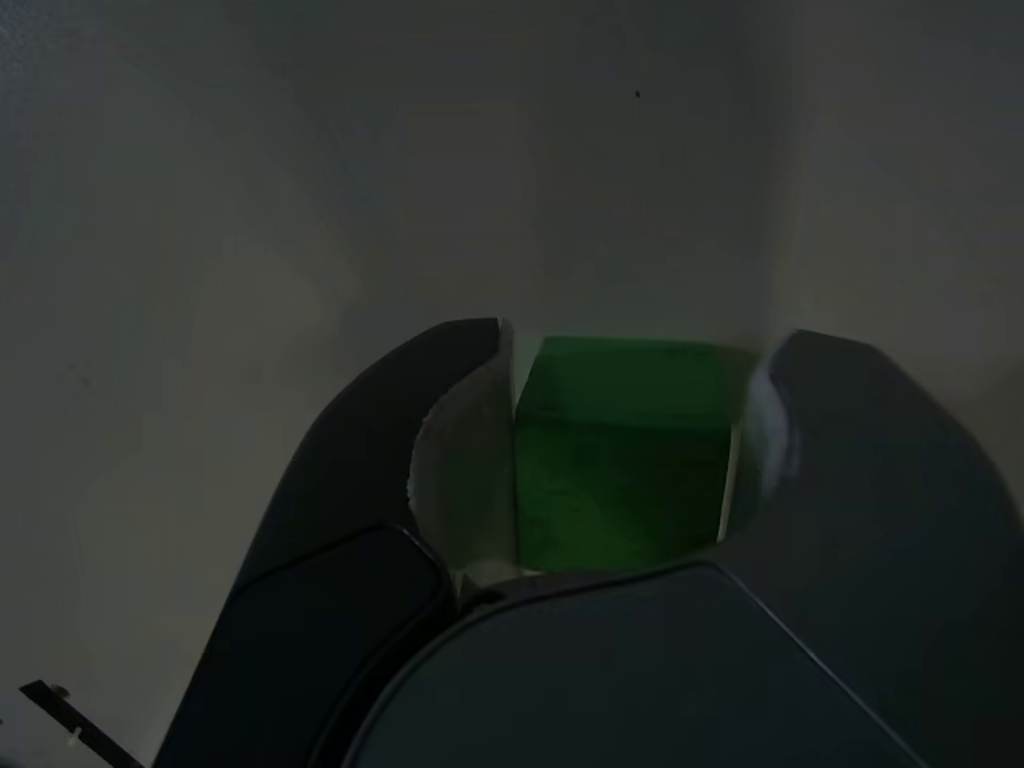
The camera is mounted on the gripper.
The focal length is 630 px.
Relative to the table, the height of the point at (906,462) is 7.4 cm.
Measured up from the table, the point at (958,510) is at 8.0 cm.
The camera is 13.9 cm above the table.
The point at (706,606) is 9.4 cm above the table.
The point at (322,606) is 9.7 cm above the table.
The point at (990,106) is 0.0 cm above the table.
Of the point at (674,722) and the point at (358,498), the point at (358,498) is lower.
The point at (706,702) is 10.3 cm above the table.
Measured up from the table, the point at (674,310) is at 0.0 cm.
